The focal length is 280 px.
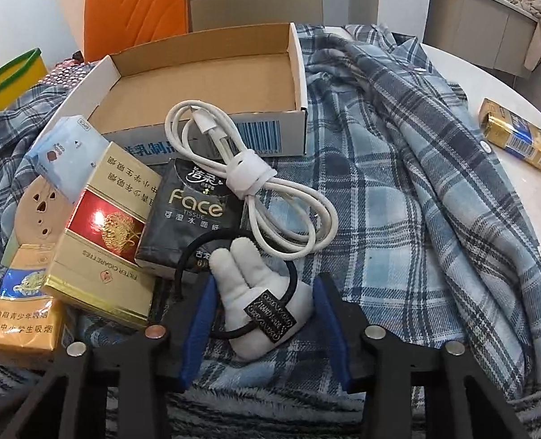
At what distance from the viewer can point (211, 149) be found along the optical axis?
15.4cm

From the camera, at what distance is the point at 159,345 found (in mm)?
71

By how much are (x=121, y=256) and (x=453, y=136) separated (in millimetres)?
213

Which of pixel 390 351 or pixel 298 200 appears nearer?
pixel 390 351

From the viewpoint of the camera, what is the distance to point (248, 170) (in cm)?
13.7

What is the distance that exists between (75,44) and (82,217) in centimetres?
351.4

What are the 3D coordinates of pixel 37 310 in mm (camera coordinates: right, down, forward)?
(-115, 47, 95)

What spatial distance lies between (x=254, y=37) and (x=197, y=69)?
76 millimetres

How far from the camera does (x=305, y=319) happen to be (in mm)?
115

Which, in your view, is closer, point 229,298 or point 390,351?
point 390,351

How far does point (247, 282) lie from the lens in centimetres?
11.9

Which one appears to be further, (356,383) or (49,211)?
(49,211)

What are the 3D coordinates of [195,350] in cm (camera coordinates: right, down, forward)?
(-2.4, 4.2, 7.9)

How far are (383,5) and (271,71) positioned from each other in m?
1.00

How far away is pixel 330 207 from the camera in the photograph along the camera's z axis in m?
0.13

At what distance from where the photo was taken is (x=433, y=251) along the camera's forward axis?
0.450ft

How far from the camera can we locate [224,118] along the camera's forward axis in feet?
0.48

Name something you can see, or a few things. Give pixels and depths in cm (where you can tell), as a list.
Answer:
- open cardboard box (202, 85): 25.5 cm
- white cable (265, 193)
- blue plaid shirt (413, 184): 16.0 cm
- white plush hair tie (261, 300)
